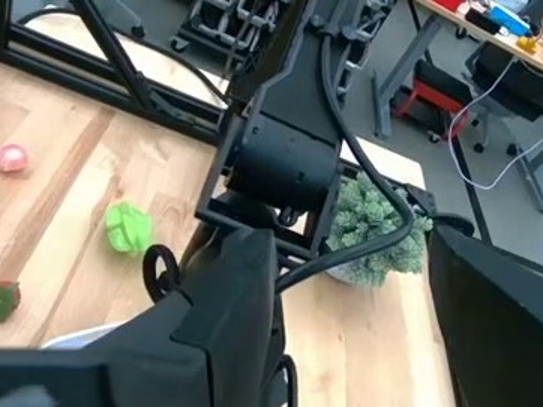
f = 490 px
A person stands across from the camera looking straight at it. To that person, is the red ball at 12,156 on the left or right side of the green ball at 126,221?
[A] right
[B] left
[A] right
If you're looking at the green ball at 126,221 in the image and want to look at the red ball at 12,156 next, which way do you shift your gaze, right or left?
[A] right
[B] left
[B] left
If detections are sorted by top-left-origin y in descending order, which comes first, the red ball at 12,156 or the green ball at 126,221?
[A] the red ball
[B] the green ball
[B] the green ball
